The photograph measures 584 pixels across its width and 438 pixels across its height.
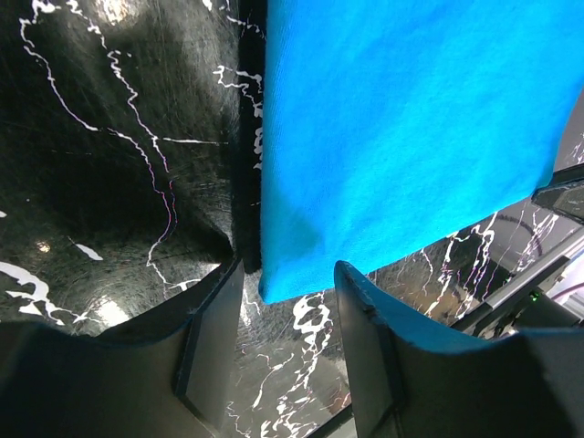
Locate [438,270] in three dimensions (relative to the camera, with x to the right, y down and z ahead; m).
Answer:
(0.117, 0.039, 0.286)

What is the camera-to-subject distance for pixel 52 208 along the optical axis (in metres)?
0.103

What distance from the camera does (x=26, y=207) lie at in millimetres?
99

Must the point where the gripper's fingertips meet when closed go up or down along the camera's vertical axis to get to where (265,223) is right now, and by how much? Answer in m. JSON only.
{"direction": "up", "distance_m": 0.019}

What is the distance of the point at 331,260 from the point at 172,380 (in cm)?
11.0

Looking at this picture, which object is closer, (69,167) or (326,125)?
(69,167)

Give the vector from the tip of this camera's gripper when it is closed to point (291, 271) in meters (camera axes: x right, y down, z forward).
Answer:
(0.001, 0.002, 0.007)

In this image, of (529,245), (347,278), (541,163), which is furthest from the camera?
(529,245)

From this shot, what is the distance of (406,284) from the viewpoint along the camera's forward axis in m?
0.267

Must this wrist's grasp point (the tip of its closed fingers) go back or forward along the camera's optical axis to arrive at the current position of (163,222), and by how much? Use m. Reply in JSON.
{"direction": "back", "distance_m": 0.024}

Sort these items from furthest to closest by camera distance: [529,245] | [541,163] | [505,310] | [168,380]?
[505,310], [529,245], [541,163], [168,380]

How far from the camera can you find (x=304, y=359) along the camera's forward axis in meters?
0.242

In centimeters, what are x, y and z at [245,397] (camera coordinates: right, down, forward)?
(-3.0, 11.2, 22.7)

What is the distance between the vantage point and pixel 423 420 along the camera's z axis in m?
0.060

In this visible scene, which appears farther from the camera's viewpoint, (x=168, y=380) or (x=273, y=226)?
(x=273, y=226)

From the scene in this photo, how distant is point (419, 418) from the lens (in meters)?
0.062

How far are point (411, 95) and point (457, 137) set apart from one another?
4.6 cm

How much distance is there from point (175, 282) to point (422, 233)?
13.0cm

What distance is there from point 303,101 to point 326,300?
131mm

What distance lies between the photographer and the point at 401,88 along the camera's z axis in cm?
13.8

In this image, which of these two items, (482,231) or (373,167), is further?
(482,231)

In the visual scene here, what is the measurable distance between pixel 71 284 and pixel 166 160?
54 mm

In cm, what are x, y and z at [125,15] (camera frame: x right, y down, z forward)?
(-4.2, -5.2, 8.8)

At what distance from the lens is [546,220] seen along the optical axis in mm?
376

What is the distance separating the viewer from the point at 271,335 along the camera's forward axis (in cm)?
20.3

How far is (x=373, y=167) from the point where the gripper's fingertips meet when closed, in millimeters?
56

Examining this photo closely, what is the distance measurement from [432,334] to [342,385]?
0.862 ft
